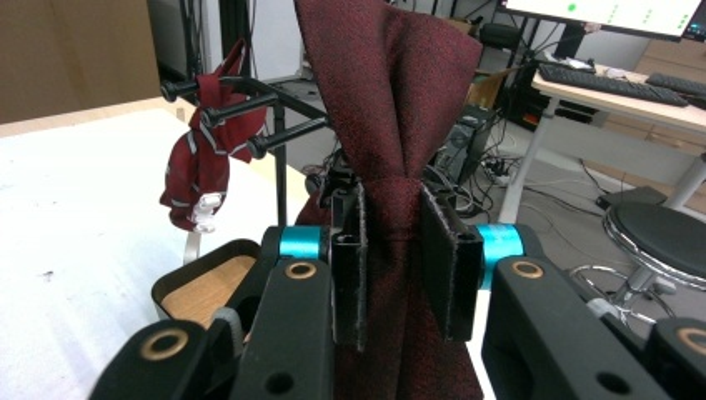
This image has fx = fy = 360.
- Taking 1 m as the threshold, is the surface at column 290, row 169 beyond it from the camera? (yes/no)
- no
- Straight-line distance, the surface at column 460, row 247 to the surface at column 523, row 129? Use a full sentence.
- The straight-line distance between the surface at column 460, row 247 and the surface at column 523, row 129 is 2.85 m.
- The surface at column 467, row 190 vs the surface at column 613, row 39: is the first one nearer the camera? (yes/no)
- yes
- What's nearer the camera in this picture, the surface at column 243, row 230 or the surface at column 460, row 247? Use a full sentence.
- Between the surface at column 460, row 247 and the surface at column 243, row 230, the nearer to the camera turns out to be the surface at column 460, row 247.
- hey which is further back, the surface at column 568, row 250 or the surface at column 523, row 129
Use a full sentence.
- Checking the surface at column 568, row 250 against the surface at column 523, row 129, the farther from the camera turns out to be the surface at column 523, row 129.
